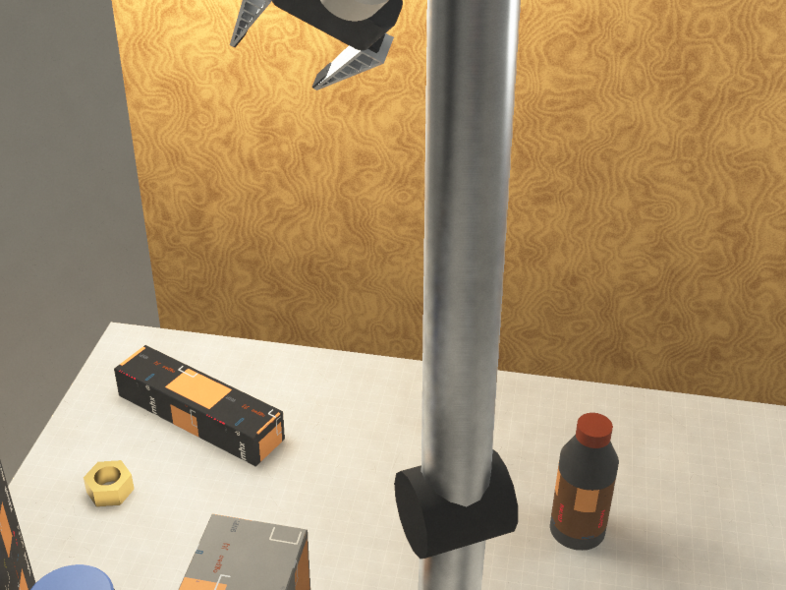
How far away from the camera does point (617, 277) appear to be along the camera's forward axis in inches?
49.57

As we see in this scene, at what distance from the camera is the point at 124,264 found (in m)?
2.886

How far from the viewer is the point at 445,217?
0.608m

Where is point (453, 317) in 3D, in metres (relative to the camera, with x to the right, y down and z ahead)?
(0.036, 0.013, 0.643)

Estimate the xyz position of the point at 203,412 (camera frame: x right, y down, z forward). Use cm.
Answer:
(-18.4, 11.4, 106.0)

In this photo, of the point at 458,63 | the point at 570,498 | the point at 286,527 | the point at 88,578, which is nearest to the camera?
the point at 458,63

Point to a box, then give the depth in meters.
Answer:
(200, 404), 1.069 meters

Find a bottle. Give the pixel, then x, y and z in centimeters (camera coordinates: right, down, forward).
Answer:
(585, 485), at (16.4, 16.2, 92.9)

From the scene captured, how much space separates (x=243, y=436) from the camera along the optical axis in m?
1.040

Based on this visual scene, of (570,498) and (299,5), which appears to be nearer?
(299,5)

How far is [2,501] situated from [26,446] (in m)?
1.585

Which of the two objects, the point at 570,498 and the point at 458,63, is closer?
the point at 458,63

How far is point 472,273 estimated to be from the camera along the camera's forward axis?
0.625 m

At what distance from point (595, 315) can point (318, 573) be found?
20.06 inches

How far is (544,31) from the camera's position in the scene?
43.29 inches

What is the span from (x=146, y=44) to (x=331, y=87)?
20.8 cm

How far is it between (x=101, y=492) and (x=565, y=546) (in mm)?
427

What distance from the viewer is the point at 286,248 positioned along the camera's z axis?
131.9 cm

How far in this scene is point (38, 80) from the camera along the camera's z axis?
12.329 feet
